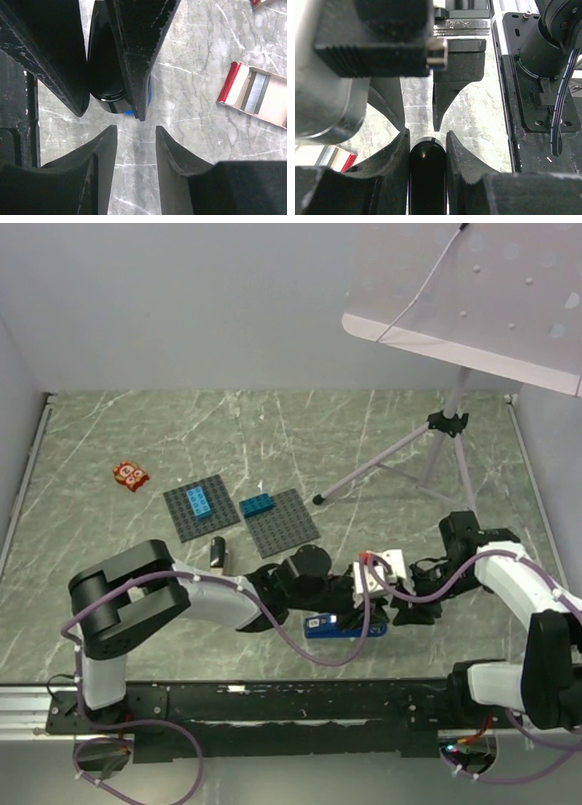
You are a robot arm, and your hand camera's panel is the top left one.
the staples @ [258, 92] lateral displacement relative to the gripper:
Right 105mm
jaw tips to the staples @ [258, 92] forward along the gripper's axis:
35mm
